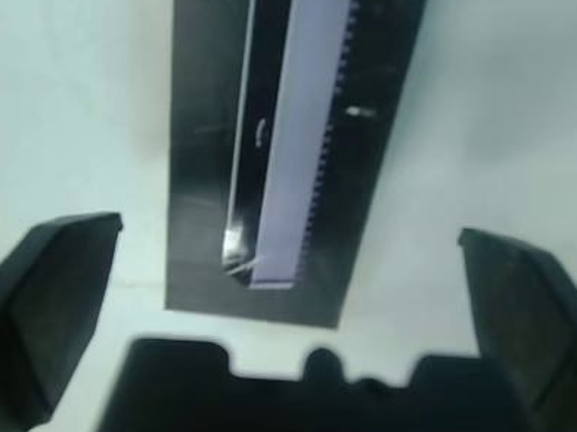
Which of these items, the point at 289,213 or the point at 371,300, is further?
the point at 371,300

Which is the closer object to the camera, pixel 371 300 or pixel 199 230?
pixel 199 230

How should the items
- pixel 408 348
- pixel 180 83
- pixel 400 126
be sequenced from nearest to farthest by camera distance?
pixel 180 83 < pixel 400 126 < pixel 408 348

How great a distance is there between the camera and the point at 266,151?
11.2cm

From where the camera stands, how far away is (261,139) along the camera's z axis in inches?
4.37

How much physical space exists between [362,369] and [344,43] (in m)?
0.120

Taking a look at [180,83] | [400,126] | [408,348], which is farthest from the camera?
[408,348]

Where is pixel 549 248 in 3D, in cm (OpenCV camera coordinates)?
(9.2, 1.1, 15.2)

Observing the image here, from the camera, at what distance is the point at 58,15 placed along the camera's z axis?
0.390 ft

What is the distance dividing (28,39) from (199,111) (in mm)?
53

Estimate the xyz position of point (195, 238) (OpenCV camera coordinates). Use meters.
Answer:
(-0.026, 0.006, 0.121)

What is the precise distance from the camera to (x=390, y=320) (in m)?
0.160

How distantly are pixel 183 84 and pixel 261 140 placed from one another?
0.022 meters

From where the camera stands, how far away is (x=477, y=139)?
5.34 inches

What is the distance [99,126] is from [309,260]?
7.2 cm

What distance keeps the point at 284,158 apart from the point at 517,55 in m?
0.073

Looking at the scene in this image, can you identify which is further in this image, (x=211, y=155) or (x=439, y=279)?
(x=439, y=279)

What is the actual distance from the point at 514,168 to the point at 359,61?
6.8cm

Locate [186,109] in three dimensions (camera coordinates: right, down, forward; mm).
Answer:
(-24, -25, 108)

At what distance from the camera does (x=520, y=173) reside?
0.141 meters

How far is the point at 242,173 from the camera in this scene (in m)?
0.114

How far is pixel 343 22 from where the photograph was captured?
10.2 centimetres

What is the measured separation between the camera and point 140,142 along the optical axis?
132 millimetres
